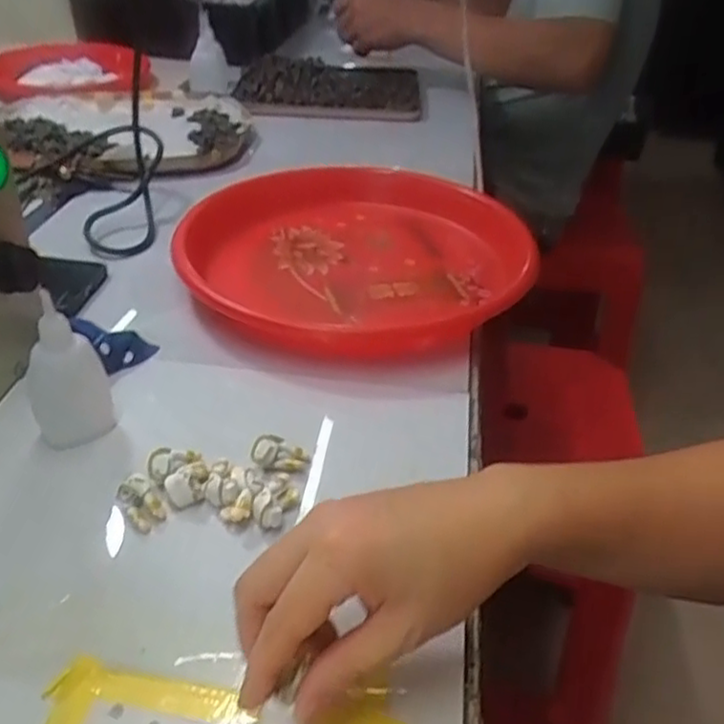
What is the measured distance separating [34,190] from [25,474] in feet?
1.418

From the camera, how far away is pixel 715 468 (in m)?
0.344

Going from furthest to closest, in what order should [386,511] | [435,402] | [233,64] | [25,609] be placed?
[233,64]
[435,402]
[25,609]
[386,511]

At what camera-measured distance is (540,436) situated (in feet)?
2.992

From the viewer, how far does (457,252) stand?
0.674m

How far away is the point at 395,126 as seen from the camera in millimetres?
925

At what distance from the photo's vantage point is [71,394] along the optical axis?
41.8 cm

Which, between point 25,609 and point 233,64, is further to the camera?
point 233,64

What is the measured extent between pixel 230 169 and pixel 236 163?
0.52 inches

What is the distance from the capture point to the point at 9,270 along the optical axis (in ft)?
1.455

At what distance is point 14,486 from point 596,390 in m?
0.728

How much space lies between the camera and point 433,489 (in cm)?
29.4

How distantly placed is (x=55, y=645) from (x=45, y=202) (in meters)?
0.539

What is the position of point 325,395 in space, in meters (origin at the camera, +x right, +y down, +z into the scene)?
(-0.025, 0.023, 0.484)

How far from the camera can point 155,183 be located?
74.0 centimetres

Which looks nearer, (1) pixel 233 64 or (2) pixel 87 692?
(2) pixel 87 692

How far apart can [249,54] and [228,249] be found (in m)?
0.755

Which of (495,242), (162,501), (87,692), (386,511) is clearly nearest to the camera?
(386,511)

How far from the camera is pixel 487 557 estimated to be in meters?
0.273

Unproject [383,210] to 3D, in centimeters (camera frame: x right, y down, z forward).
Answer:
(2.1, -14.8, 69.4)

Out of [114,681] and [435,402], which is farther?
[435,402]

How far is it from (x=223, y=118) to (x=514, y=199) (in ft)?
1.756

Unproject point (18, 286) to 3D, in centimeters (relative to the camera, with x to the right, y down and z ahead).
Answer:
(-21.6, -4.8, 44.8)
